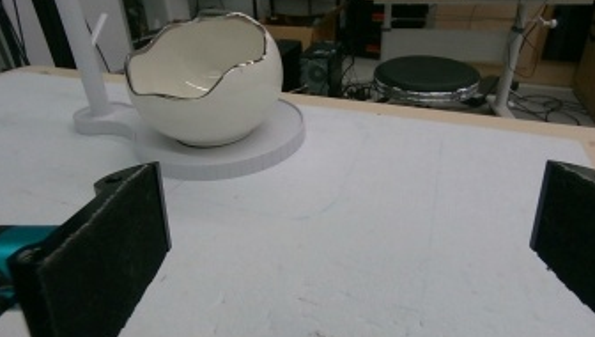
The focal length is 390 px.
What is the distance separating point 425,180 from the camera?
1.029 ft

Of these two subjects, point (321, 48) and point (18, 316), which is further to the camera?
point (321, 48)

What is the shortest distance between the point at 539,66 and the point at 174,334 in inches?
102.45

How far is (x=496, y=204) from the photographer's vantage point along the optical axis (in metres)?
0.28

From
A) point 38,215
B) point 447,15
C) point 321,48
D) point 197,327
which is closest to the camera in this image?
point 197,327

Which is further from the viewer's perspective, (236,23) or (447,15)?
(447,15)

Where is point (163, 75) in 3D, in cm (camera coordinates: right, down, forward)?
(-12.4, -8.7, 36.0)

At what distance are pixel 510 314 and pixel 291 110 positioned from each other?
274 millimetres

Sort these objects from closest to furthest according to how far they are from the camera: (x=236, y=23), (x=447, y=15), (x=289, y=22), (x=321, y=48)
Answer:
(x=236, y=23) → (x=321, y=48) → (x=447, y=15) → (x=289, y=22)

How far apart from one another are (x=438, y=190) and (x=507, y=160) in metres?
0.09

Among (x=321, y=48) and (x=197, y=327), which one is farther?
(x=321, y=48)

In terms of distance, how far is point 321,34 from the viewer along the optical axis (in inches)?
102.73

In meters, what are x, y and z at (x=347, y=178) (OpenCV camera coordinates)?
(0.042, 0.008, 0.322)

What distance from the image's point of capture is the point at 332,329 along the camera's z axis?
0.20m

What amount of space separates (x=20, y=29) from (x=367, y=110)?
1.40 meters

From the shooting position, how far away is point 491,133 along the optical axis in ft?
1.25

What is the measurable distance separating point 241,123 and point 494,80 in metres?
1.86

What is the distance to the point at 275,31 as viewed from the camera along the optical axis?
254.2 cm

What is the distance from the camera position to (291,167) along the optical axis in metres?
0.34

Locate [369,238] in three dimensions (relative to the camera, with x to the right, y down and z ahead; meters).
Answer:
(0.048, 0.047, 0.258)

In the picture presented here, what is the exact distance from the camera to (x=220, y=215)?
0.29 meters

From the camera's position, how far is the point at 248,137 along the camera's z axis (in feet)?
1.18

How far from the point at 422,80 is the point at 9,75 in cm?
95.8
